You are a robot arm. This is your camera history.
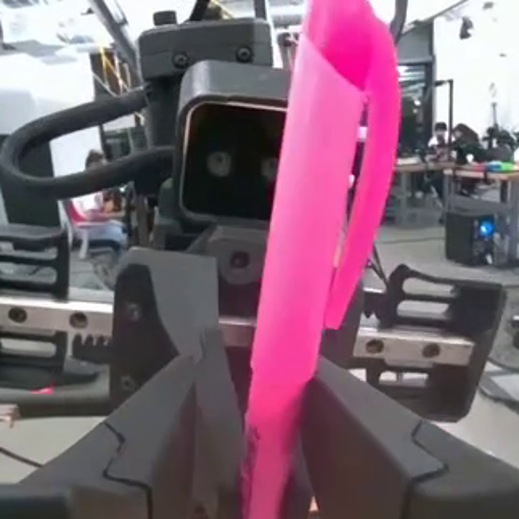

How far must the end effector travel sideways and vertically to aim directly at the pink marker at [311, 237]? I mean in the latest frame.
0.009 m to the right, 0.032 m up
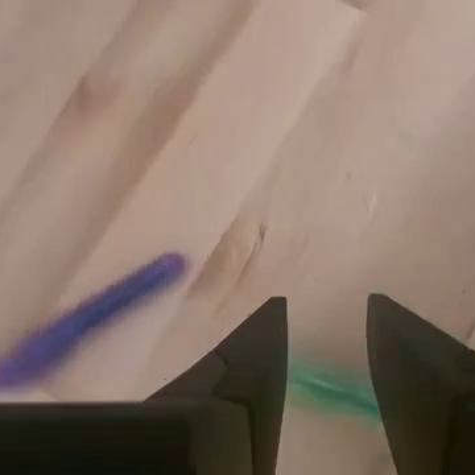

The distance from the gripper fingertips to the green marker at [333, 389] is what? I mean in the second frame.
0.053 m
